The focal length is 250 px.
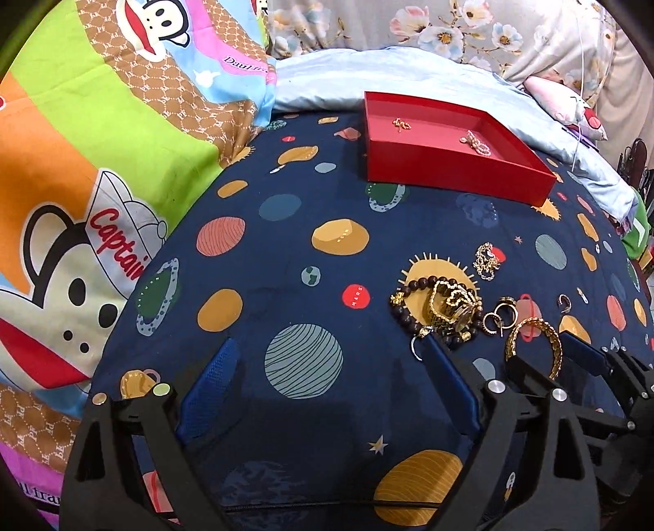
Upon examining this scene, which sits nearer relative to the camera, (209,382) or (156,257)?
(209,382)

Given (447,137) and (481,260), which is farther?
(447,137)

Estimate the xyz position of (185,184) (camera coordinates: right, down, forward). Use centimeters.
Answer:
(-15.5, -8.9, 23.4)

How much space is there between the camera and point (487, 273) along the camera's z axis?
0.18 metres

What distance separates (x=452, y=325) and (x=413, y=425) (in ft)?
0.22

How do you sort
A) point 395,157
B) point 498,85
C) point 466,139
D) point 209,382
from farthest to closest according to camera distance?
point 498,85 > point 466,139 > point 395,157 > point 209,382

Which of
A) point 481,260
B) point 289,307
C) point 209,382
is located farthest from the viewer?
point 481,260

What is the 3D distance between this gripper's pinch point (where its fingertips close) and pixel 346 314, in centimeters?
3.5

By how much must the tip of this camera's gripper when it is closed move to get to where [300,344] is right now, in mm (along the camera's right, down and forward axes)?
(-17, 14, 19)

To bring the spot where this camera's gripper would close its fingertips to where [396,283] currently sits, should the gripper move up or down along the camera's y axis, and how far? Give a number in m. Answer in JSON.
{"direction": "up", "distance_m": 0.022}

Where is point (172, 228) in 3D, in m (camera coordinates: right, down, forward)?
(-0.163, -0.039, 0.227)

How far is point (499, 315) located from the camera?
155 millimetres

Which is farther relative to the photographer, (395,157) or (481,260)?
(395,157)

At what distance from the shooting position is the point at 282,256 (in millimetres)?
194

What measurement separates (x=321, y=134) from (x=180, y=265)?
0.28m

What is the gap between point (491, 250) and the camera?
0.637 feet

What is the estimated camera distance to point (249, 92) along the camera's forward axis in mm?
340

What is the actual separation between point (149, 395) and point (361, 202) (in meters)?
0.22

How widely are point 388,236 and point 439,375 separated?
136 mm

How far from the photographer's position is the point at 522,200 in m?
0.23

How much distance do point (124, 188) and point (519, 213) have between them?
40.4 cm

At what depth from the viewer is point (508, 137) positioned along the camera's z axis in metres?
0.29

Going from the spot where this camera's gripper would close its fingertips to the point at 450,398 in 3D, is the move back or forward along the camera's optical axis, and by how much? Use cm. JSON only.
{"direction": "back", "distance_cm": 5.4}

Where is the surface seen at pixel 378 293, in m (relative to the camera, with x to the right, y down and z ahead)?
(0.036, 0.019, 0.172)

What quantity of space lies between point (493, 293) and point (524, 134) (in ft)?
1.47

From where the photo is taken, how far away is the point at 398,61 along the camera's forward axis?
2.402 feet

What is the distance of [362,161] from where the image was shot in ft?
0.93
